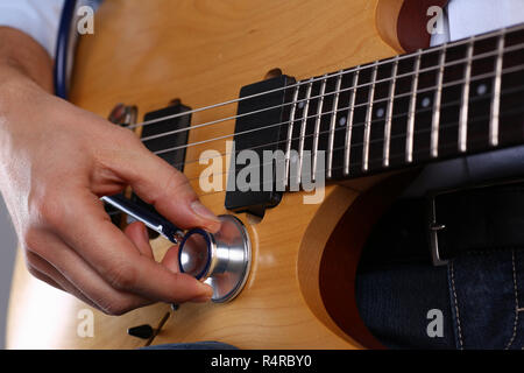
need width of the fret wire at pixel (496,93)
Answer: 3 millimeters
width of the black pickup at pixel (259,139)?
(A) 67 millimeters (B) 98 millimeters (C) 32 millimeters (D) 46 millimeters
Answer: C
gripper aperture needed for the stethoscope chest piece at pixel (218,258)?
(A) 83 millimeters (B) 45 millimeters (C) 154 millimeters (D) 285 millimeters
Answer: B
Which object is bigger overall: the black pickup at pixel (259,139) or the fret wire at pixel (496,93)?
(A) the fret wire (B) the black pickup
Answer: B
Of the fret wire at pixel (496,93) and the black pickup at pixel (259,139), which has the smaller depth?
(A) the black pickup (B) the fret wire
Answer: B
